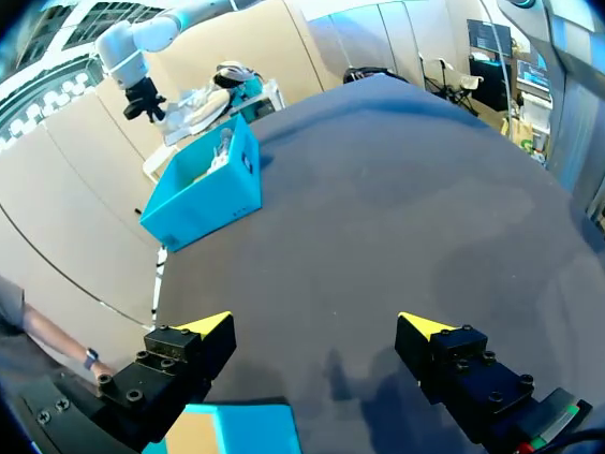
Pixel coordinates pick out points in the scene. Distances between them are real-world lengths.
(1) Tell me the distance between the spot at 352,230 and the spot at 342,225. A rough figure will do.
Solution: 22 mm.
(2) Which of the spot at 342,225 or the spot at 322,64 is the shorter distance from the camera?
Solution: The spot at 342,225.
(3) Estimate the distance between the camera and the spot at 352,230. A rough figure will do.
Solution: 384 mm.
